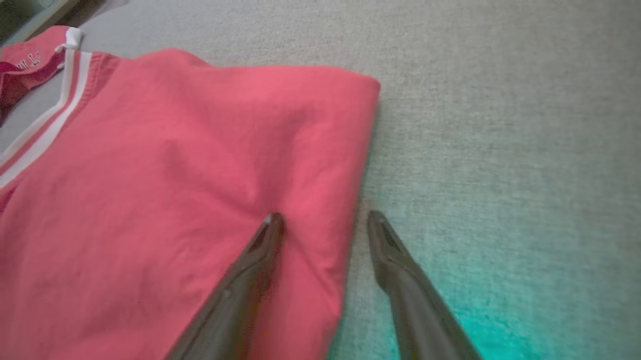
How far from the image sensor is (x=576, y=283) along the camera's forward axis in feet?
0.24

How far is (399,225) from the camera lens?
0.09 m

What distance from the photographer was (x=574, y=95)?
94 mm

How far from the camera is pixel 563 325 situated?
0.231 ft

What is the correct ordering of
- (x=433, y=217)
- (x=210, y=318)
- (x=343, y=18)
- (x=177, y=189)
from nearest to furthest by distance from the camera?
(x=210, y=318) → (x=433, y=217) → (x=177, y=189) → (x=343, y=18)

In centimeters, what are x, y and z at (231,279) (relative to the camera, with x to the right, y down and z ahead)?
(-2.7, 2.4, 7.5)

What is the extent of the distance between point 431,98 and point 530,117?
39 millimetres

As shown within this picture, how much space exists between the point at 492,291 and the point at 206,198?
120 millimetres

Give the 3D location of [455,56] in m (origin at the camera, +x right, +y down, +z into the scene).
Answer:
(0.065, -0.069, 0.116)

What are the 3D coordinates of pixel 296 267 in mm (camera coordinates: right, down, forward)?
(-9, 26, 95)

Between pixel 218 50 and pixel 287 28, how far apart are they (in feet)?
0.17

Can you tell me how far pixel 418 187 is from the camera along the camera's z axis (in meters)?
0.10

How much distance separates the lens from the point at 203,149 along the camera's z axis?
12.0cm

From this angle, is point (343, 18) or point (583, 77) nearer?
point (583, 77)

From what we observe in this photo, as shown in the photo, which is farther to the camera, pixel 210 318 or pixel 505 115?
pixel 505 115

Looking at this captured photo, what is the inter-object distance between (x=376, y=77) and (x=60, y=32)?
0.43 metres

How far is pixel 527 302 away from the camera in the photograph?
7.5 cm

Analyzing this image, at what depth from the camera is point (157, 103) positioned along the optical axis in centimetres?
14.5

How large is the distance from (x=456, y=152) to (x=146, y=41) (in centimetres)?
28.0

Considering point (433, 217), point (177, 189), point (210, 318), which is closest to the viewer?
point (210, 318)

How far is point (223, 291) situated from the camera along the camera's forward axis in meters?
0.07

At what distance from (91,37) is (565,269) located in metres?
0.47
